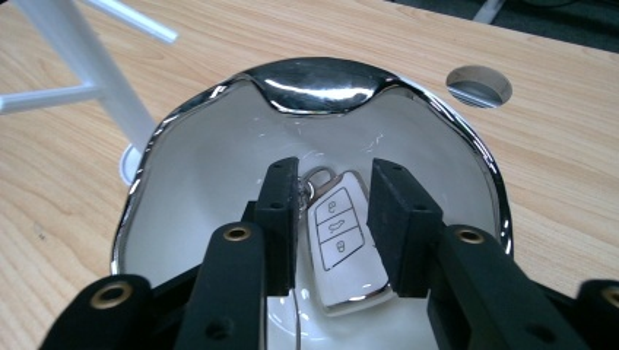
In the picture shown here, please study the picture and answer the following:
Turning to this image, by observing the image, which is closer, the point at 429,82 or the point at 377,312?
the point at 377,312

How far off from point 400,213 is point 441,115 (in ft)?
0.144

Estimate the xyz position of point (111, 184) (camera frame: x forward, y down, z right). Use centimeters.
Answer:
(23.2, 0.7, -14.5)

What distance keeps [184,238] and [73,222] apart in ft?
0.416

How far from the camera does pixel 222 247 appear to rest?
0.066 m

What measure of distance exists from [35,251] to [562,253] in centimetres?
32.6

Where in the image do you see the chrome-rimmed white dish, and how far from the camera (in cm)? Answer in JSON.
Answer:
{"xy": [469, 155], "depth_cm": 10.3}

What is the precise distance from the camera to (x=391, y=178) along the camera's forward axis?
0.302 feet

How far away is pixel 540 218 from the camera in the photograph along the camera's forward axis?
19.1 centimetres

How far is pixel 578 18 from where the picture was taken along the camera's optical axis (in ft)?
4.239

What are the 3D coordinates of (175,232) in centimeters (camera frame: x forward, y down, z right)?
(14.0, 2.6, -5.9)

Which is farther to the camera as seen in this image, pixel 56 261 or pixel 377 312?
pixel 56 261

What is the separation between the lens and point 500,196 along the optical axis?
96 millimetres

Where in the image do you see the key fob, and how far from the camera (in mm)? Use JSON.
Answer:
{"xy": [343, 241], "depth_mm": 147}

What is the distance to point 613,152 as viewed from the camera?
0.211m

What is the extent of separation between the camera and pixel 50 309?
18.6 centimetres

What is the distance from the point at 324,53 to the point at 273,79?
20.8 cm

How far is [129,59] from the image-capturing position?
12.31 inches

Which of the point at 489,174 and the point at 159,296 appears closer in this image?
the point at 159,296
